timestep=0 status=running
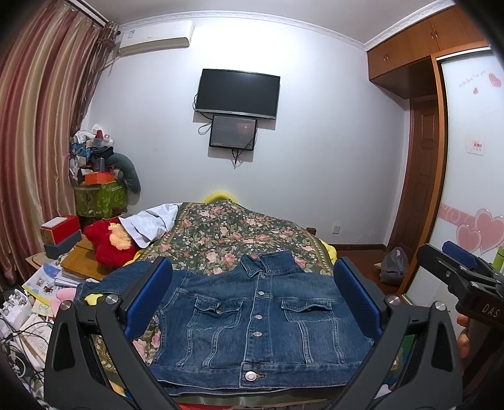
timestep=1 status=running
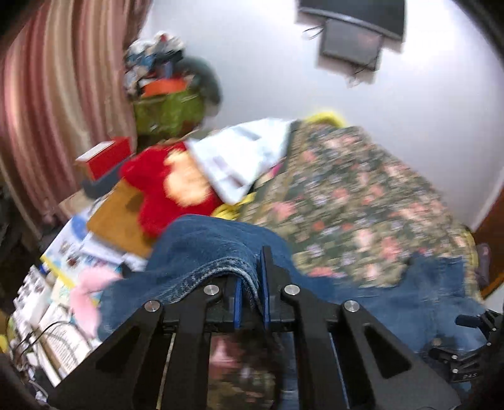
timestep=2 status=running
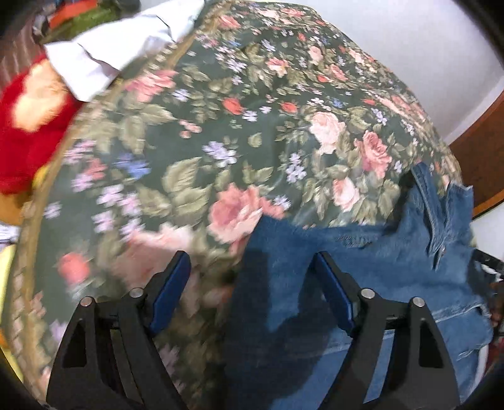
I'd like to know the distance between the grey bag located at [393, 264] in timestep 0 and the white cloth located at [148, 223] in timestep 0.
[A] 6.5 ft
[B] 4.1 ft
[A] 6.5 ft
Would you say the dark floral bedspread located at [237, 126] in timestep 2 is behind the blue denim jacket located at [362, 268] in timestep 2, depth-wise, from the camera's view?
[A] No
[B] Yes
[B] Yes
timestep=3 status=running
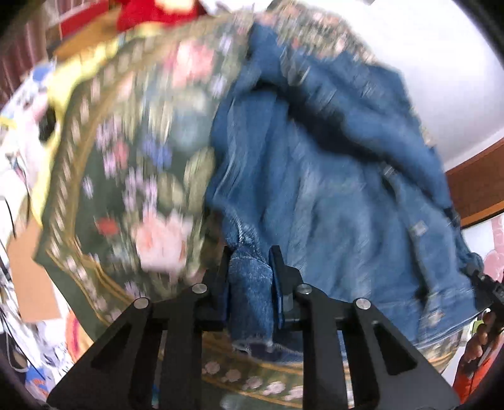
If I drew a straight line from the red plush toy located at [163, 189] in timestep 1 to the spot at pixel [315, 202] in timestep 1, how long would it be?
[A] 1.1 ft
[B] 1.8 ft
[A] 1.1 ft
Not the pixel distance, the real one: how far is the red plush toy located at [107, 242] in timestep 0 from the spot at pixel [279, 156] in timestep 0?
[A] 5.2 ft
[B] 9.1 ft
[A] 5.2 ft
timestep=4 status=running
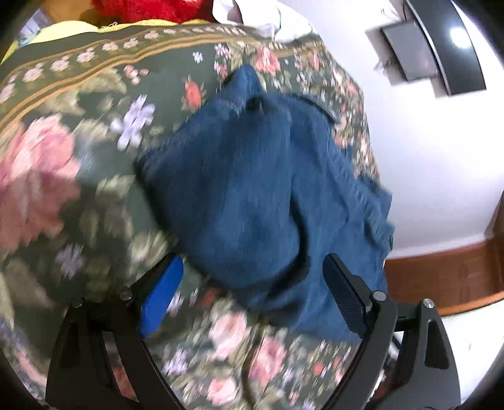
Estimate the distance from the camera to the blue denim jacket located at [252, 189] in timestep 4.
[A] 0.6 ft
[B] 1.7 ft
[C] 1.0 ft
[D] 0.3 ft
[D] 0.3 ft
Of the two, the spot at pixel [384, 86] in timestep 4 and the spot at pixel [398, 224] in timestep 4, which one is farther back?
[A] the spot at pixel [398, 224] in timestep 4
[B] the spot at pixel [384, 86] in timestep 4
[A] the spot at pixel [398, 224] in timestep 4
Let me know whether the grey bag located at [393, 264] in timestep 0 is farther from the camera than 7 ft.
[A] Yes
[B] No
[B] No
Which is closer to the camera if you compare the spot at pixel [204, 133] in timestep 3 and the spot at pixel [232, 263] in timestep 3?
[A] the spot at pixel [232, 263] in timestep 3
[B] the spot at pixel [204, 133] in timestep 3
[A] the spot at pixel [232, 263] in timestep 3
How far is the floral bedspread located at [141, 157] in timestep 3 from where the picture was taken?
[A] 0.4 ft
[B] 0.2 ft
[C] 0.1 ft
[A] 0.4 ft
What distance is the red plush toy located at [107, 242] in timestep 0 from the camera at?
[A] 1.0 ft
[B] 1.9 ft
[B] 1.9 ft
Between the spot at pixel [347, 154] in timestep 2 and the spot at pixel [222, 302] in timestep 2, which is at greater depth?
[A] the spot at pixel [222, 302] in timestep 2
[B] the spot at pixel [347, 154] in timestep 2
[B] the spot at pixel [347, 154] in timestep 2
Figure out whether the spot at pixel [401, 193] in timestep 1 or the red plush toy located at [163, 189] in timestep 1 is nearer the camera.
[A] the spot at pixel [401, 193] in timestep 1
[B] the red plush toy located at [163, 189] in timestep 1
[B] the red plush toy located at [163, 189] in timestep 1
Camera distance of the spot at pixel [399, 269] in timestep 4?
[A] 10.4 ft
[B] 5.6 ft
[B] 5.6 ft
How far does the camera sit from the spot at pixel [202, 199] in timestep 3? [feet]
0.5 ft
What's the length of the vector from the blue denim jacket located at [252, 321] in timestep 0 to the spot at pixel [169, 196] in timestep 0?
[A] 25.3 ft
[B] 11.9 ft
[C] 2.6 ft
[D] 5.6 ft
[D] 5.6 ft
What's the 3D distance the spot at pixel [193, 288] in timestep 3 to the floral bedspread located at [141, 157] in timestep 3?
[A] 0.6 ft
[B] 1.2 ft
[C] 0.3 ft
[C] 0.3 ft
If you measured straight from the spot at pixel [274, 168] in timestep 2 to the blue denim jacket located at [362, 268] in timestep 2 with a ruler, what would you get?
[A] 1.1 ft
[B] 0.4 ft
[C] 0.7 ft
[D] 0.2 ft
[B] 0.4 ft
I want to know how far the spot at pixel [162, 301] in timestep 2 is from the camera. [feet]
0.2 ft
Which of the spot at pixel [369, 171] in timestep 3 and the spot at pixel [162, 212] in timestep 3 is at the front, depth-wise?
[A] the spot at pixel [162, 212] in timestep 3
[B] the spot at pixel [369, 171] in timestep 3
[A] the spot at pixel [162, 212] in timestep 3
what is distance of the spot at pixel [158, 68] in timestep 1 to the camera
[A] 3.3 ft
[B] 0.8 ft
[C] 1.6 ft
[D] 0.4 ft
[A] 3.3 ft
